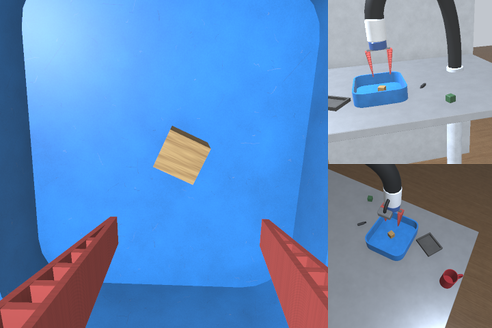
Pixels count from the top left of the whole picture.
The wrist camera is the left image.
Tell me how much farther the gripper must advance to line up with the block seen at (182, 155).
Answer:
58 millimetres
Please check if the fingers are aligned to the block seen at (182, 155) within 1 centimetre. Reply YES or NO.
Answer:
NO
